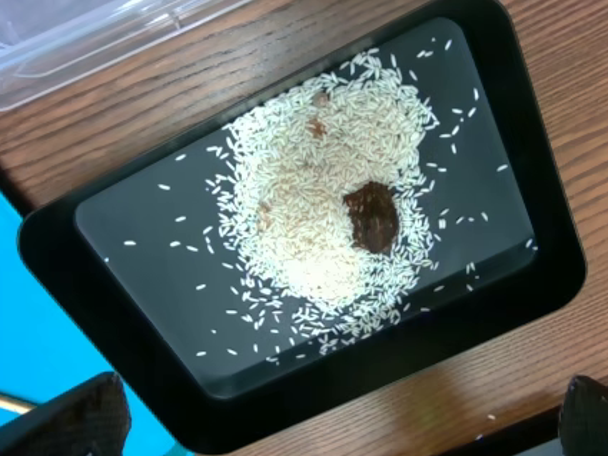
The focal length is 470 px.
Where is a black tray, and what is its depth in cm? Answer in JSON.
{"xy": [223, 410], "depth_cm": 32.4}
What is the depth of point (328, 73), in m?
0.25
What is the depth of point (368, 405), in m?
0.35
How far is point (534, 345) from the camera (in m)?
0.34
